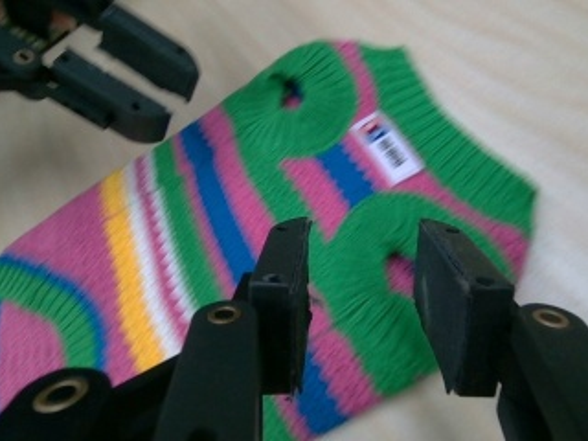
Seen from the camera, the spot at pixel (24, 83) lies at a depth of 143mm.
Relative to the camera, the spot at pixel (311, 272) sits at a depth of 160mm.
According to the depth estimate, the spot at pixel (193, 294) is 178mm from the camera.
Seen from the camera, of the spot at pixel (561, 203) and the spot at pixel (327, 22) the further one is the spot at pixel (327, 22).
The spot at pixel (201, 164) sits 203mm from the camera.
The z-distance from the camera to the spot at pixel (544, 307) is 66mm.
